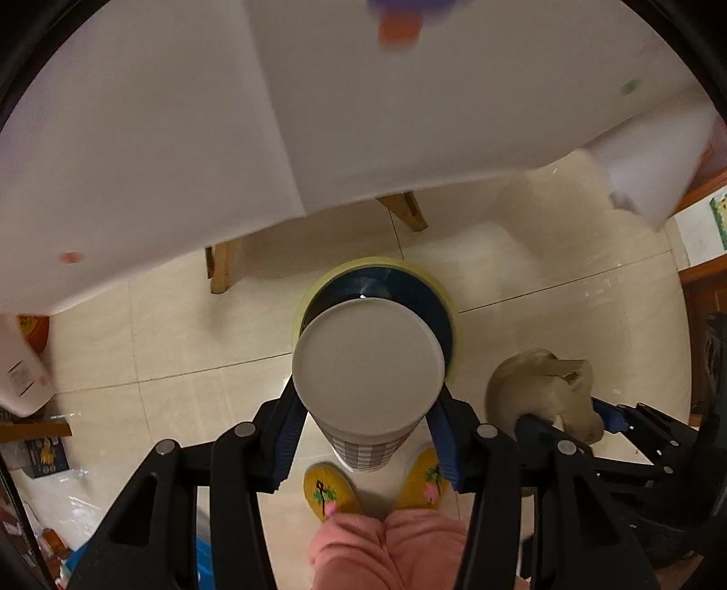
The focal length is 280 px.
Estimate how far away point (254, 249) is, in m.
0.621
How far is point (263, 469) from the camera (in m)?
0.065
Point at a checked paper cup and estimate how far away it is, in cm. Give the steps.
Pixel: (368, 368)
Endpoints: (306, 328), (420, 421)
Size in pixels = √((420 - 306)² + (421 - 328)²) = 147 px
Real size ≈ 5.1 cm
Distance = focal length × real size / size in pixels = 280 × 5.1 / 147 = 9.7 cm
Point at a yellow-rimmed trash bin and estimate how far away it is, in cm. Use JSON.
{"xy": [436, 291], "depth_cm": 37.1}
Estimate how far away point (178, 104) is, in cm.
5.5
